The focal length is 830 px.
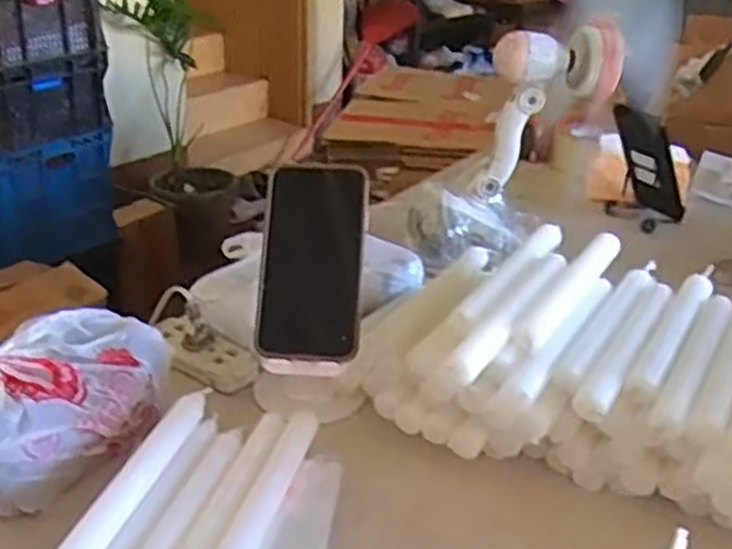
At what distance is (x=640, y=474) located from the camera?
56.8cm

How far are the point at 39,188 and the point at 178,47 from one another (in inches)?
41.37

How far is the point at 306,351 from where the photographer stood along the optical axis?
0.633 metres

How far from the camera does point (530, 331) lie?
60.4cm

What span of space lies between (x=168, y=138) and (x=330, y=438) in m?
2.225

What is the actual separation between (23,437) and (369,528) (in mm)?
239

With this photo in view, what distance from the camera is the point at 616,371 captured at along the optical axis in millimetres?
576

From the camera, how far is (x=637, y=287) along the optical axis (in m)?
0.696

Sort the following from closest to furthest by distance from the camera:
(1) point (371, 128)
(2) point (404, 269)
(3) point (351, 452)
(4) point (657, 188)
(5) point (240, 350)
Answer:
(3) point (351, 452) → (5) point (240, 350) → (2) point (404, 269) → (4) point (657, 188) → (1) point (371, 128)

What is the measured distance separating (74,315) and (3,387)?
8.8cm

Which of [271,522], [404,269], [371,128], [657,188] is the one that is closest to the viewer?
[271,522]

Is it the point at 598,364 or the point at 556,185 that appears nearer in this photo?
the point at 598,364

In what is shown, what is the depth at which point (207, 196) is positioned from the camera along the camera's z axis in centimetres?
269.1

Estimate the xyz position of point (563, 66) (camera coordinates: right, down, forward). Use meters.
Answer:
(0.208, -0.219, 0.890)

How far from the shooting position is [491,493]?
61.2 cm

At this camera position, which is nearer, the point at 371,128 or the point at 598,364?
the point at 598,364

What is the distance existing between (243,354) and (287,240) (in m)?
0.127

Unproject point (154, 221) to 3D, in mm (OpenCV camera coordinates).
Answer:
(-598, -151, 2325)

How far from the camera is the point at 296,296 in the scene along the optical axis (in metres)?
0.645

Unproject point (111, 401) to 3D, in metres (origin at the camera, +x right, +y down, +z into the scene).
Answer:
(-0.185, 0.092, 0.594)

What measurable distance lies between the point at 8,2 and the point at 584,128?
1156 mm

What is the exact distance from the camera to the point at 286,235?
0.652m

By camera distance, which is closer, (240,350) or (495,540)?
(495,540)
